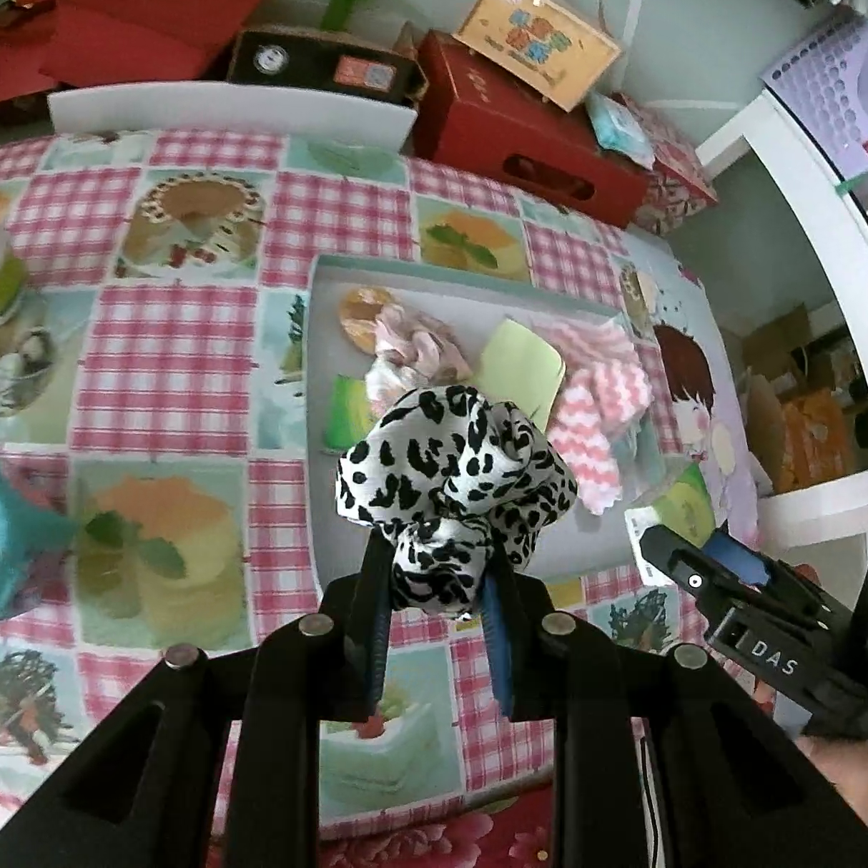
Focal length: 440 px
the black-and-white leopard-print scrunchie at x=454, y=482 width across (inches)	1.8
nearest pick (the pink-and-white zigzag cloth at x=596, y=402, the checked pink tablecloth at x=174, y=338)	checked pink tablecloth
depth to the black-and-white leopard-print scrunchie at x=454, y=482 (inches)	3.9
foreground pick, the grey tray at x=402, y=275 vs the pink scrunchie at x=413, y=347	pink scrunchie
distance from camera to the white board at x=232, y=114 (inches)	12.4
